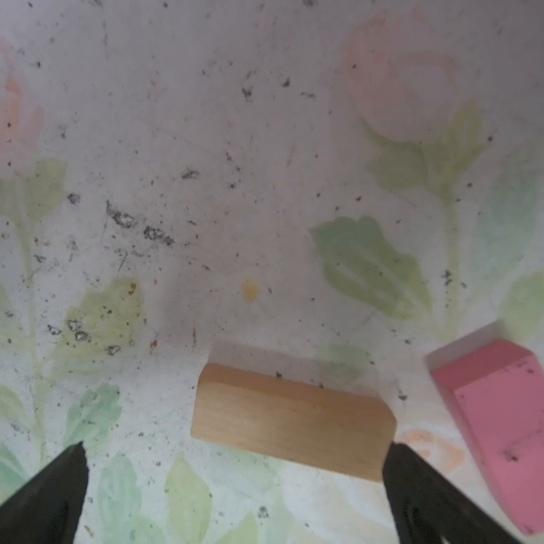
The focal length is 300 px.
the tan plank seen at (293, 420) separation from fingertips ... 0.03 meters
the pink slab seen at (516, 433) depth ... 0.11 meters
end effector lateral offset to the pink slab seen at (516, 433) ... 0.10 meters to the right
